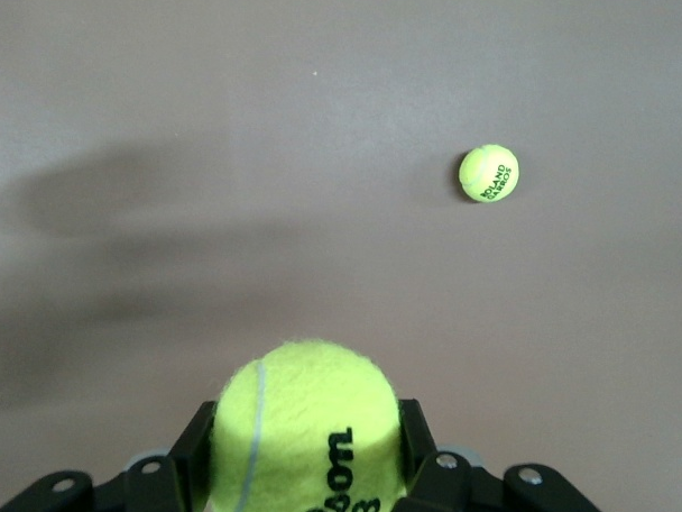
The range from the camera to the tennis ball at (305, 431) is 11.5 cm.
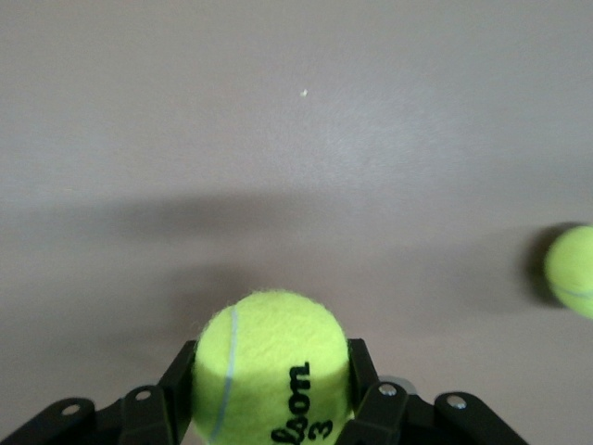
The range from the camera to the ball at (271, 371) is 11.5 cm.
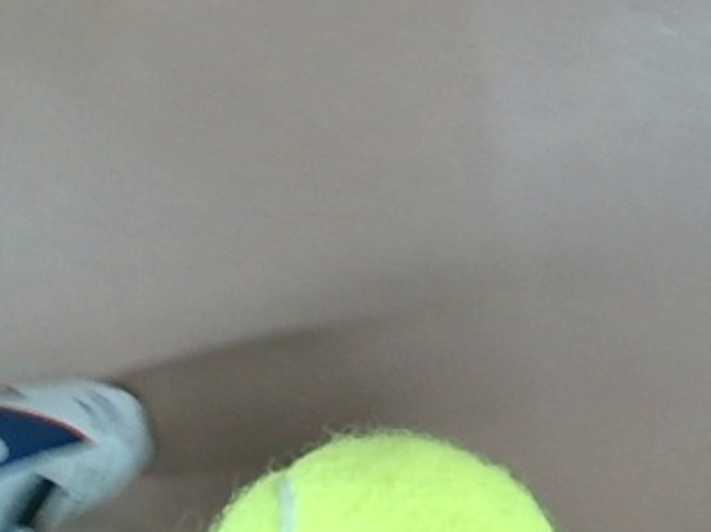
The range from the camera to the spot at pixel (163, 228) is 57.4 cm.
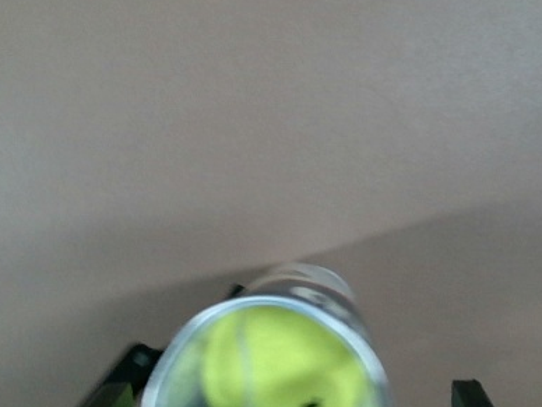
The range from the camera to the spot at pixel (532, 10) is 34.6 cm.
